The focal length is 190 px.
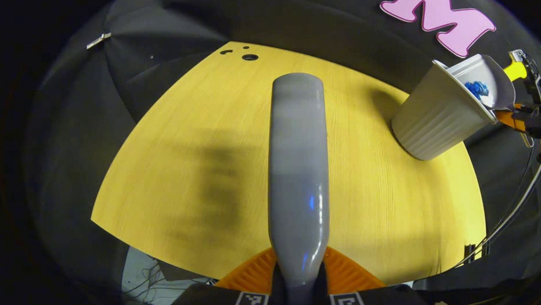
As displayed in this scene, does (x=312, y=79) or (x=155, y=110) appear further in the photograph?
(x=155, y=110)

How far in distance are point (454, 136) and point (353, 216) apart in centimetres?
32.1

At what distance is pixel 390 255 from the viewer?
0.238m

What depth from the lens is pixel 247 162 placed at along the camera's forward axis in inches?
12.66

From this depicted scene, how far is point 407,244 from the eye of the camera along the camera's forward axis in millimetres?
249

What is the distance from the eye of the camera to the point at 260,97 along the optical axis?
16.31 inches

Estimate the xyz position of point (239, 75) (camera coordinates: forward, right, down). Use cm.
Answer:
(45.6, -9.0, -23.2)

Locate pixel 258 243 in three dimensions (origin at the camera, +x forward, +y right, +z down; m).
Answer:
(0.248, -0.023, 0.152)

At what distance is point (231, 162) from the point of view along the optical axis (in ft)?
1.046

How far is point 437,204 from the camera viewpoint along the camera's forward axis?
30.2 centimetres

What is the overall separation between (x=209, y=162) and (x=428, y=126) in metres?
0.467

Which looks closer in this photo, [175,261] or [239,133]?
[175,261]

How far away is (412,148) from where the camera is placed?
1.199 feet

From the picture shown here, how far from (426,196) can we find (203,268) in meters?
0.494

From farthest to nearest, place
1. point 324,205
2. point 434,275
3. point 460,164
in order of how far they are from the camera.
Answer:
point 460,164, point 434,275, point 324,205

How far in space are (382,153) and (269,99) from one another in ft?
0.972

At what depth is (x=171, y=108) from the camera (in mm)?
373

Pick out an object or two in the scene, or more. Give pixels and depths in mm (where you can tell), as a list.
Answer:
- white ribbed garbage bin (435, 116): 276 mm
- grey dustpan (496, 87)
- yellow desktop (191, 183): 290 mm
- grey small broom (298, 171): 105 mm
